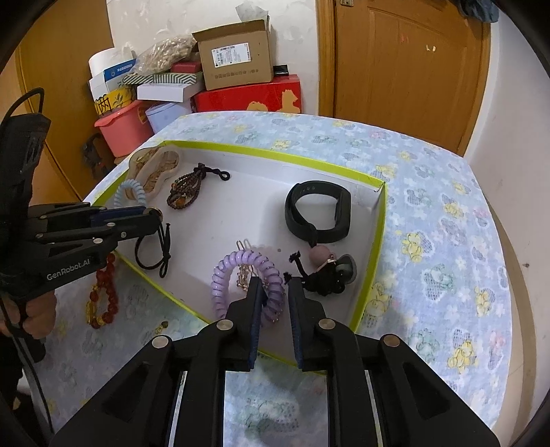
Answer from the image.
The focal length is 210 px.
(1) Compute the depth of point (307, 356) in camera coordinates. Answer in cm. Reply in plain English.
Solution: Looking through the camera, point (307, 356) is about 6.1 centimetres away.
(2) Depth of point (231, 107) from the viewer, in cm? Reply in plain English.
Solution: Relative to the camera, point (231, 107) sits at a depth of 67.9 centimetres.
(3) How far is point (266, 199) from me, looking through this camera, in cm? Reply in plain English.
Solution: The z-distance from the camera to point (266, 199) is 19.6 centimetres.
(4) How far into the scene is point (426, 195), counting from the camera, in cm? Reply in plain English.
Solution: The scene depth at point (426, 195) is 18.8 centimetres.
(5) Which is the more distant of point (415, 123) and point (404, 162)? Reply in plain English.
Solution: Between point (404, 162) and point (415, 123), the one that lies farther from the camera is point (415, 123).
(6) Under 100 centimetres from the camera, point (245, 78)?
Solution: yes
